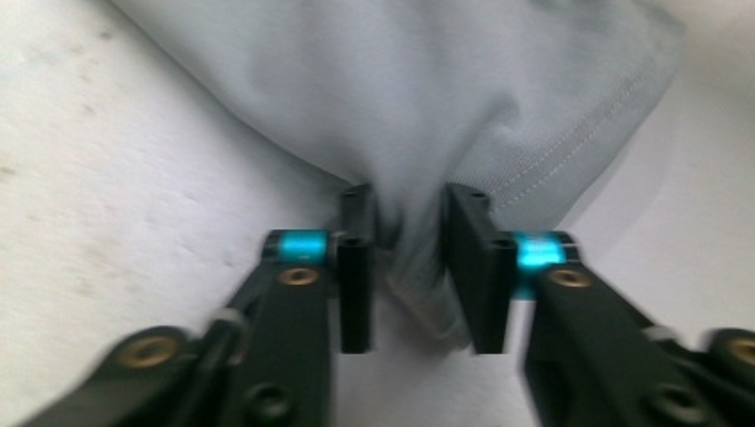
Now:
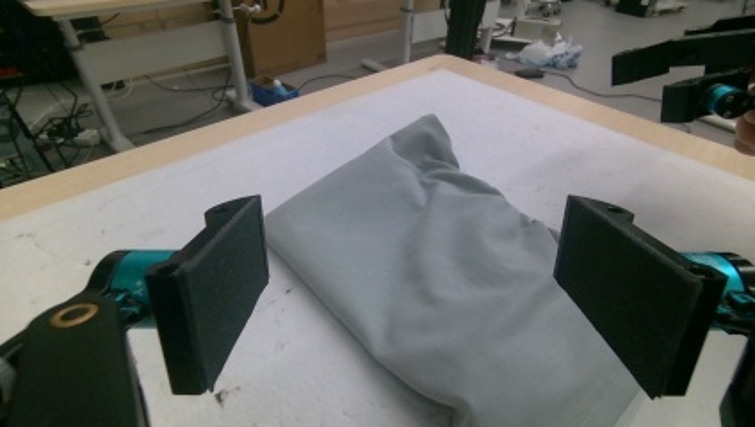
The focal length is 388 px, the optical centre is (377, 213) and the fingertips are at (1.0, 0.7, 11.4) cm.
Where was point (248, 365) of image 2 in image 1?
[29, 139]
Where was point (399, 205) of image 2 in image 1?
out of view
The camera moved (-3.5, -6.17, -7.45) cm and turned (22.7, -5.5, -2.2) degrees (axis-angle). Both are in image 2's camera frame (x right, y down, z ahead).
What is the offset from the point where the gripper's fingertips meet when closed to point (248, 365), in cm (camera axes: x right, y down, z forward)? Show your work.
Same point in image 1: (29, 139)
Lens distortion: small
With the camera's turn undone = (29, 139) rotated by (-22.7, 5.5, 2.2) degrees = (92, 283)
Shift in x = 92 − 248 = -156 px
Pixels from centre = 92 − 377 = -285 px
Depth = (focal length × move right − pixels from centre × move ahead) / shift = (388 × (-3.5) − (-285) × (-7.45)) / (-156) = (-1358 − 2123.25) / (-156) = -3481.25 / (-156) = 22.3 cm
Right of the camera = (x − centre x) × depth / focal length = (248 − 377) × 22.3 / 388 = -7.4 cm
Down from the camera = (y − centre y) × depth / focal length = (365 − 213) × 22.3 / 388 = 8.7 cm
From the fingertips = (right, down, depth) − fingertips = (-7.4, 8.7, 22.3) − (1.0, 0.7, 11.4) = (-8.4, 8.0, 10.9) cm
If I closed now, would that point be between the fingertips? no
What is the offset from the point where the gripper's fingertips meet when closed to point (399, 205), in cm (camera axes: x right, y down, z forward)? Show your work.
Same point in image 1: out of view, so can't triangulate
Estimated depth ≈ 31.3 cm
Right of the camera = (x − centre x) × depth / focal length = (399 − 377) × 31.3 / 388 = 1.8 cm
Down from the camera = (y − centre y) × depth / focal length = (205 − 213) × 31.3 / 388 = -0.6 cm
From the fingertips = (right, down, depth) − fingertips = (1.8, -0.6, 31.3) − (1.0, 0.7, 11.4) = (0.8, -1.3, 19.9) cm
If I closed now, would that point be between the fingertips? no
